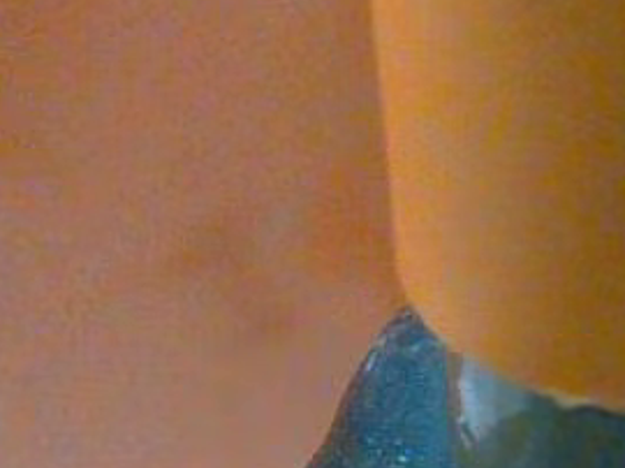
Question: What's the as-the-crow-flies distance from point (515, 265) to point (17, 274) (centimetres)?
Answer: 69.4

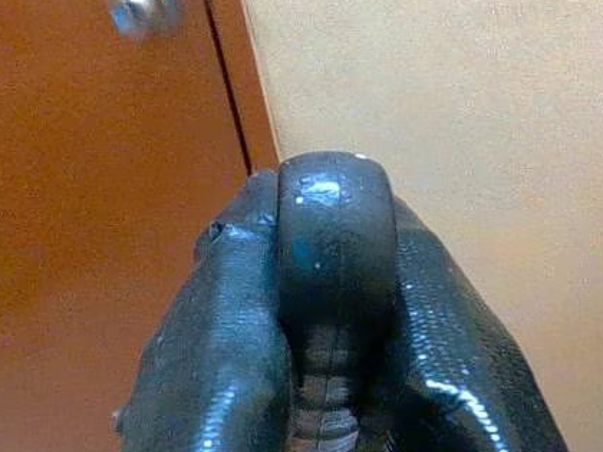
Question: What's the as-the-crow-flies distance from point (596, 2) to point (246, 79) (centimetres)?
Answer: 31.1

